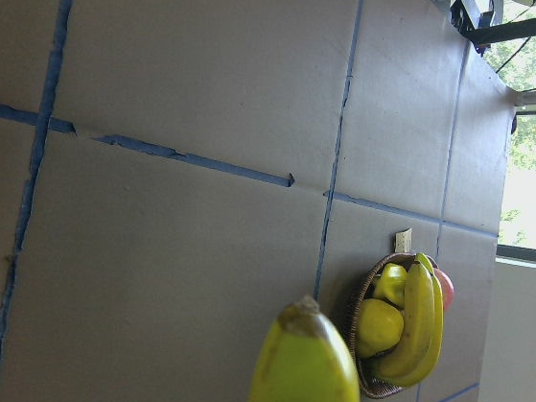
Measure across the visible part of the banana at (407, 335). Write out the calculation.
True span ≈ 15.7 cm
Edges: (387, 381), (431, 281)
Span in pixels = √((431 − 387)² + (381 − 281)²) = 109 px
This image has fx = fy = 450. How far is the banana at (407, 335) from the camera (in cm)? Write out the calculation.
Distance from the camera = focal length × true span / span in pixels = 450 × 15.7 / 109 = 64.8 cm
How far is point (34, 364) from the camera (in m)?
0.357
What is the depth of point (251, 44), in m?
0.509
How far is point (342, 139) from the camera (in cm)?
65.2
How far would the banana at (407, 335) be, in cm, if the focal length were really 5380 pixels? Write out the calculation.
Distance from the camera = focal length × true span / span in pixels = 5380 × 15.7 / 109 = 774.9 cm
